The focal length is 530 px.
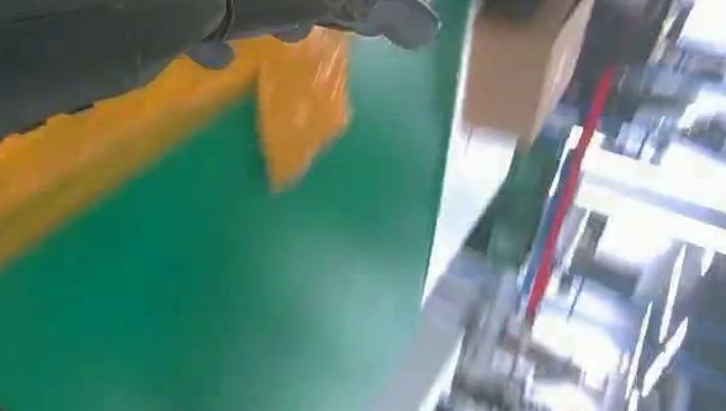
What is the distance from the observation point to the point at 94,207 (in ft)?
0.971

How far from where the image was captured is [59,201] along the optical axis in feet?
0.894

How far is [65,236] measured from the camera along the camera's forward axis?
0.285 metres

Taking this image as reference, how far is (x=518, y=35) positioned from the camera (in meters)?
0.767

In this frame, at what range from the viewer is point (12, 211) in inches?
9.83

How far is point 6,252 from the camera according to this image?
0.255 metres

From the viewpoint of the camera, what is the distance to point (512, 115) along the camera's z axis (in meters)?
0.877
